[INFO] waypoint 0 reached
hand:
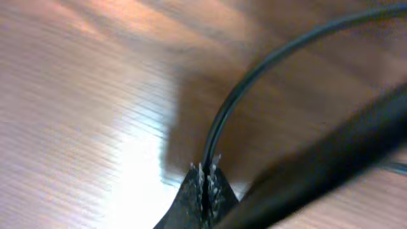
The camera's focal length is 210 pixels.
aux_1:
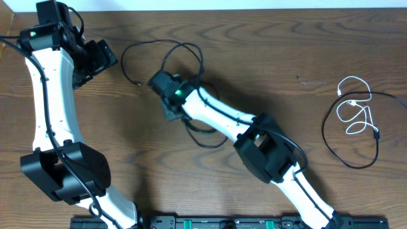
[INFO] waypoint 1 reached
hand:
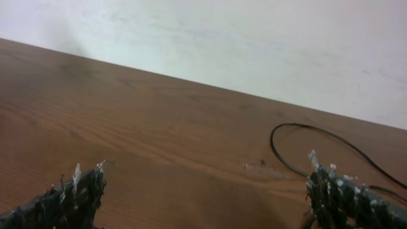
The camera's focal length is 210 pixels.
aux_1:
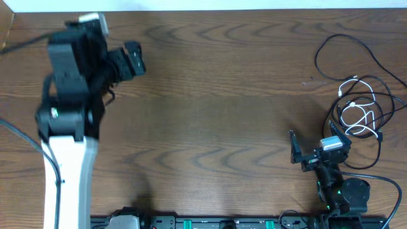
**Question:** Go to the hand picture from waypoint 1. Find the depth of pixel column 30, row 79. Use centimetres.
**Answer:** 50.9

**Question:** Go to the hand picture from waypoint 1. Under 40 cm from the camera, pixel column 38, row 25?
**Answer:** No

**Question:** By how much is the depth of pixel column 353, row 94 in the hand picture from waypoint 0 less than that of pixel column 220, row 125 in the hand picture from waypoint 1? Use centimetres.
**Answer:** 36.5

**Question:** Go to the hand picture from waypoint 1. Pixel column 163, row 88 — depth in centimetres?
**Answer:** 57.0

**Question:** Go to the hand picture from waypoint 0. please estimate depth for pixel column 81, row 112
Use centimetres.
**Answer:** 10.2

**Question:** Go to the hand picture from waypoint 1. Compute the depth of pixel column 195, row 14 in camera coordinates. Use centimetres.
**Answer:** 55.0

